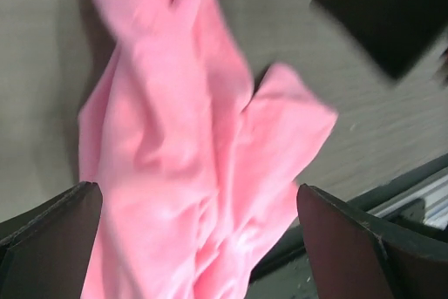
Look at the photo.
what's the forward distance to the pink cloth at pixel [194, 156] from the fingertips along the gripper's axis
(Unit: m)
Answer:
0.077 metres in the pointing direction.
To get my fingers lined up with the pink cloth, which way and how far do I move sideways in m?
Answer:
It comes to 0.005 metres to the left.
